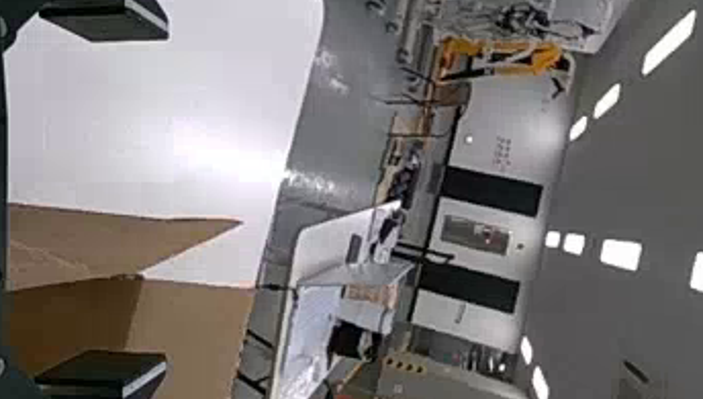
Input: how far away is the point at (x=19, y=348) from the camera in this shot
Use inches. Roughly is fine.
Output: 10 inches
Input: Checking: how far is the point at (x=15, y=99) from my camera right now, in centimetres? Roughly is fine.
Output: 29 centimetres
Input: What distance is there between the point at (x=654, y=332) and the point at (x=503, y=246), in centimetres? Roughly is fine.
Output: 639 centimetres
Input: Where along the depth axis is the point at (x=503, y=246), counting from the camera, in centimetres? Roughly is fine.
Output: 987 centimetres
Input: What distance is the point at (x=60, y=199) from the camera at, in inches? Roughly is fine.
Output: 13 inches
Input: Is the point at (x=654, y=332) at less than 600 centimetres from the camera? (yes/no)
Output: yes
